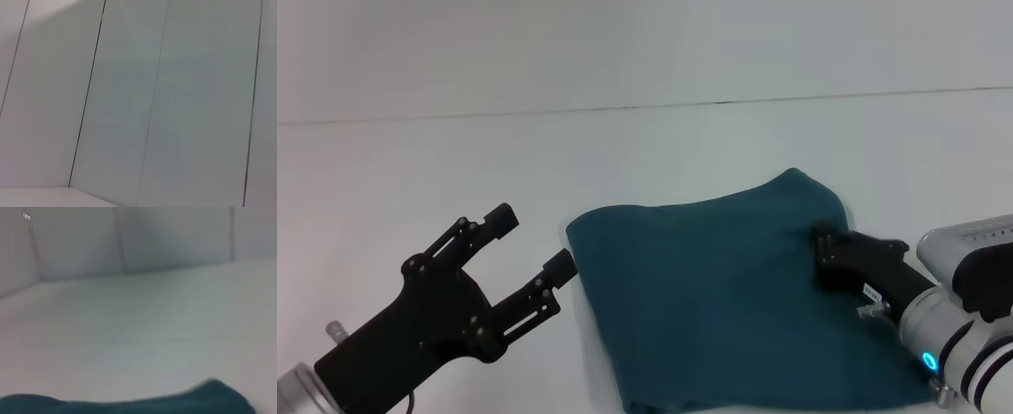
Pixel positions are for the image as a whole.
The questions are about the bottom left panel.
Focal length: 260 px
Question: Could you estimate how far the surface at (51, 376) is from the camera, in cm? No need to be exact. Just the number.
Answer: 34

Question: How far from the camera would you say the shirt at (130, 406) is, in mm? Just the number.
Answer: 256

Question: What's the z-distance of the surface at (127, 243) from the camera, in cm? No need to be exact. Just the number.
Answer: 99

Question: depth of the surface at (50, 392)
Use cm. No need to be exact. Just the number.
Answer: 31

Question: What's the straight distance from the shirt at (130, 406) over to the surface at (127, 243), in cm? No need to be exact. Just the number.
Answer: 82

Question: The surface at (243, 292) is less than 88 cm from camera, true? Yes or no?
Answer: Yes

